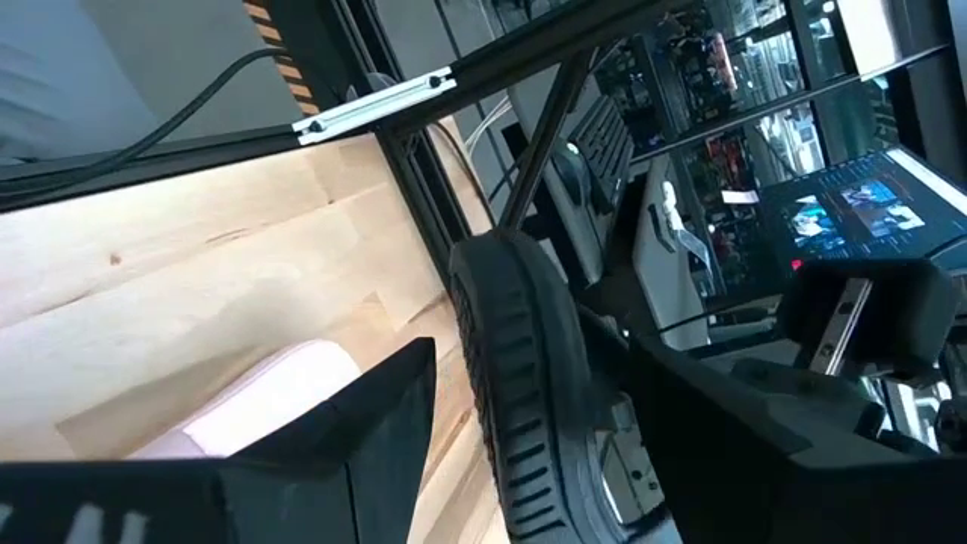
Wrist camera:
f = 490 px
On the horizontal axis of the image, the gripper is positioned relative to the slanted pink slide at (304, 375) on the right.
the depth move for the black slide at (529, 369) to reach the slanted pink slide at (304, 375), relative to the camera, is farther
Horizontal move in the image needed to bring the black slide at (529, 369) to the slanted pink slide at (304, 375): left.
